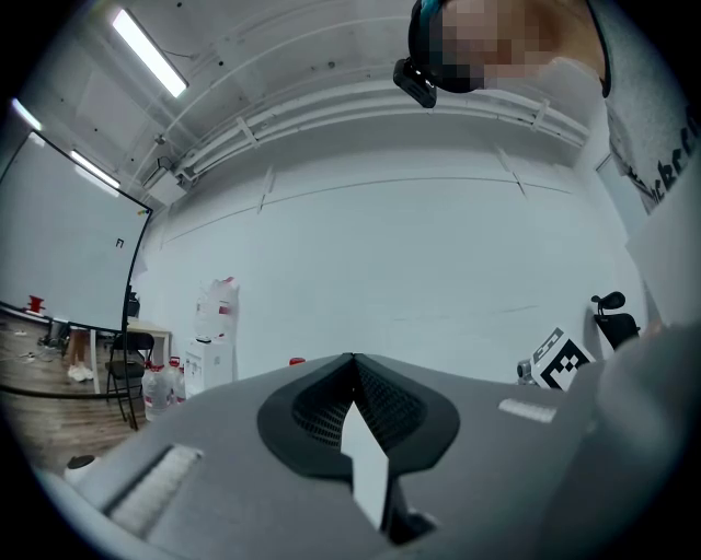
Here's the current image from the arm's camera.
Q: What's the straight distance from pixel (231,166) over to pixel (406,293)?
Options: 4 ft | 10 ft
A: 10 ft
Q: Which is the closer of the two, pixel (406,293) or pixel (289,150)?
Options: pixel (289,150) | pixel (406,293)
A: pixel (406,293)
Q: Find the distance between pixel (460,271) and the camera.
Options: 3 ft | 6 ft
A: 3 ft
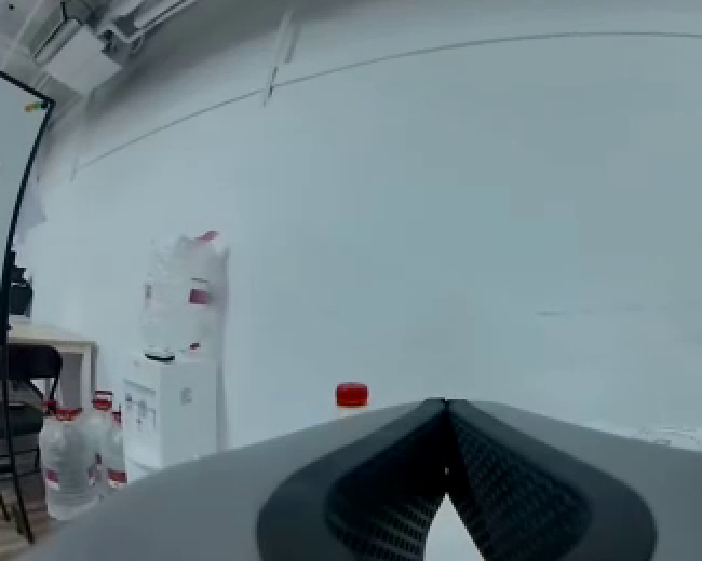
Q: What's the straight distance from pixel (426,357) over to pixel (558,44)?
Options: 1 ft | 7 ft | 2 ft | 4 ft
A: 4 ft
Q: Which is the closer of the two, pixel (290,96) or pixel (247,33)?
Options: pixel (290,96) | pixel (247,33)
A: pixel (290,96)
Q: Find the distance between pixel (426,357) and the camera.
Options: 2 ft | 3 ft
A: 3 ft
